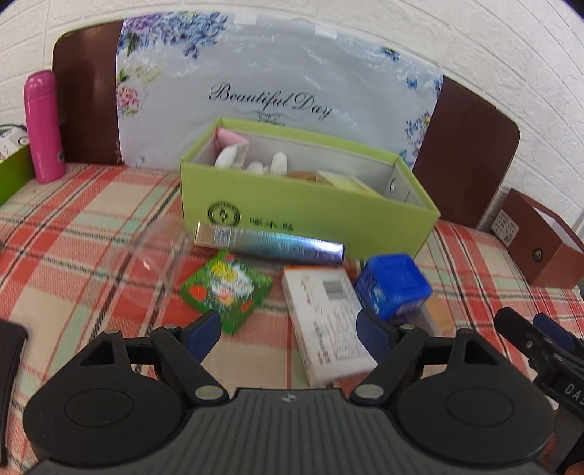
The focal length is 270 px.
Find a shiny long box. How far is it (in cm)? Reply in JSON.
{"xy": [270, 243], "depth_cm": 25.0}
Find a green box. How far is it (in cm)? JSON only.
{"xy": [310, 216], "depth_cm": 26.6}
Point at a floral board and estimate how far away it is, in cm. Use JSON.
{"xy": [277, 88], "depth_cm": 31.8}
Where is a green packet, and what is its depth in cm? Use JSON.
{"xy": [226, 291], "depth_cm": 22.3}
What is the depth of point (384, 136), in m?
0.357
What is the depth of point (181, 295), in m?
0.222
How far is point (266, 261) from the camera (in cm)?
28.0
